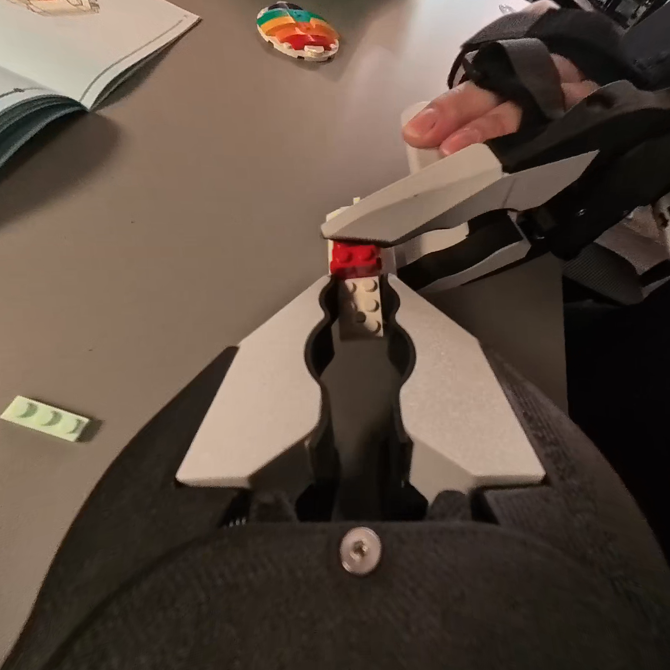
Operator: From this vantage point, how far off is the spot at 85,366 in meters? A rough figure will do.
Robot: 0.14
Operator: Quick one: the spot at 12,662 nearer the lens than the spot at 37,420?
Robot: yes
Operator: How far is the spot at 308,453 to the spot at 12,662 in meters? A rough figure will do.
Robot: 0.04
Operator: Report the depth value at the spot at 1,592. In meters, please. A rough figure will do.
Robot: 0.12
